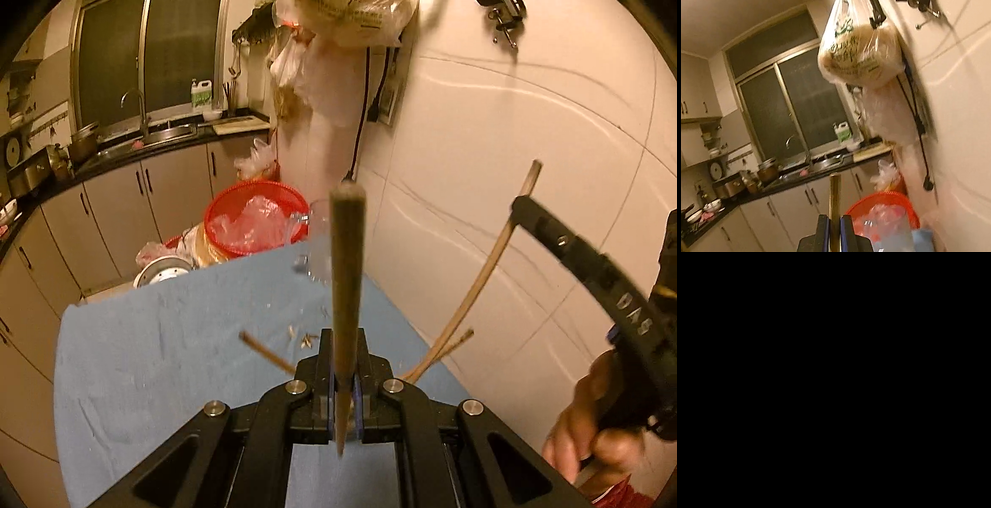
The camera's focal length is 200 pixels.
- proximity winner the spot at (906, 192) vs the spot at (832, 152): the spot at (906, 192)
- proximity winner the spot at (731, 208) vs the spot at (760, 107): the spot at (731, 208)
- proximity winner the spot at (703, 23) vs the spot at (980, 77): the spot at (980, 77)
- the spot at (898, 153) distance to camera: 115 cm
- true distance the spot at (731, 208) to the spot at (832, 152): 111 cm
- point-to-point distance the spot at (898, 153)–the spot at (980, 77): 98 cm
